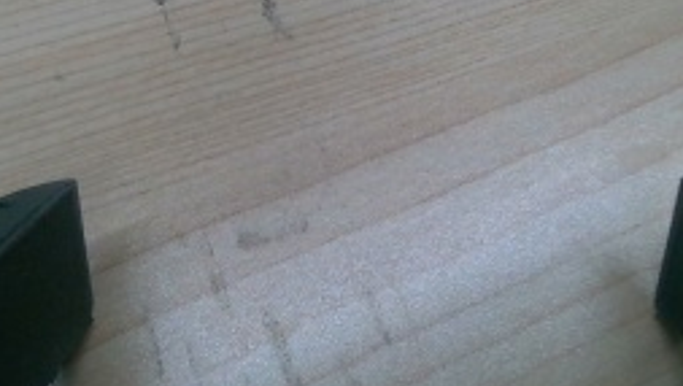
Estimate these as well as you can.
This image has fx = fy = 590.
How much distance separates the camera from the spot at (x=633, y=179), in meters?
Around 0.110 m.
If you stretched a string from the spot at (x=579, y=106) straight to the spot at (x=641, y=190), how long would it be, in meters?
Close to 0.019 m.
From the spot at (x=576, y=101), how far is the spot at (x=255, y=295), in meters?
They're about 0.072 m apart.
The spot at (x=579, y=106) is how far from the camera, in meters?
The spot at (x=579, y=106) sits about 0.116 m away.
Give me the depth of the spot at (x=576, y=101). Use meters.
0.116 m or so.
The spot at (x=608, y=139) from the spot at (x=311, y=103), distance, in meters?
They're about 0.057 m apart.
